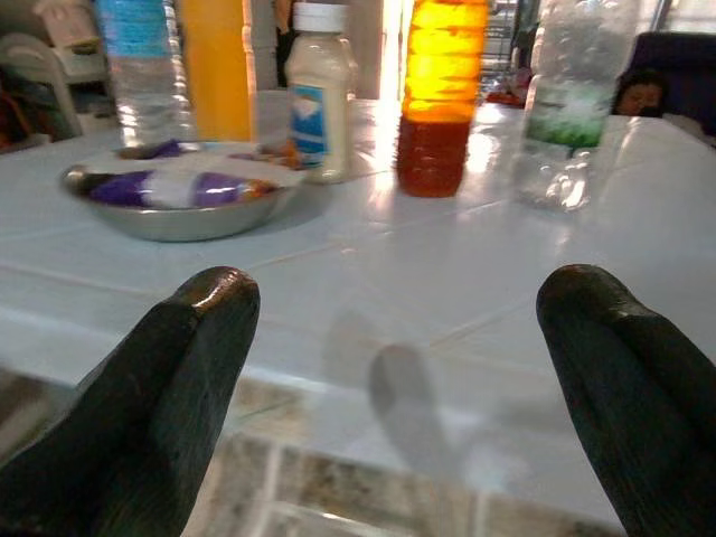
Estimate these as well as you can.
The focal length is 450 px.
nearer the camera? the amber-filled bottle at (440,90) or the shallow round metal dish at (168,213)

shallow round metal dish

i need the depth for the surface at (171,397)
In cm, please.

6.2

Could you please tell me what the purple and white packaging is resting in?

A shallow metal dish

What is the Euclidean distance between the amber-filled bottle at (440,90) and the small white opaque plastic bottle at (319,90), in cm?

9.5

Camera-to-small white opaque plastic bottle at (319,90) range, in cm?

36.3

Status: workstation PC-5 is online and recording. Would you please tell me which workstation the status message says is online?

PC-5

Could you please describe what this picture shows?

Two dark gripper fingers reach toward a white tiled surface holding several bottles and a shallow metal dish with packets in it.

